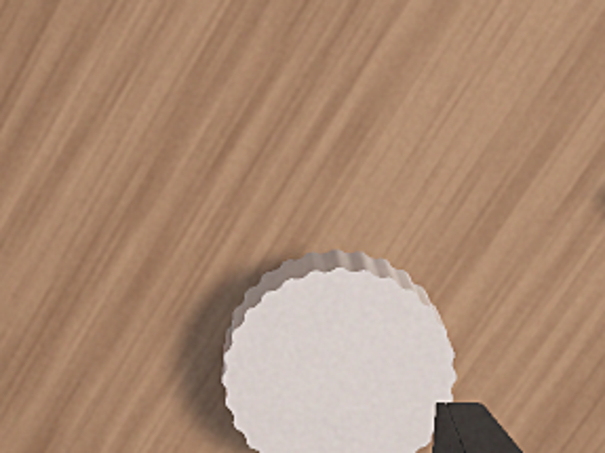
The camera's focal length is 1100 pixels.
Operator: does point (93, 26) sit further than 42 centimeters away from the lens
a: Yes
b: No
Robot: b
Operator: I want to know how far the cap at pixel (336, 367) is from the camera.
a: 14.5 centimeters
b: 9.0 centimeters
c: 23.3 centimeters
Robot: c
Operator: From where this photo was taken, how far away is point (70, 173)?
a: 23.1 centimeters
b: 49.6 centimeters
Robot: a
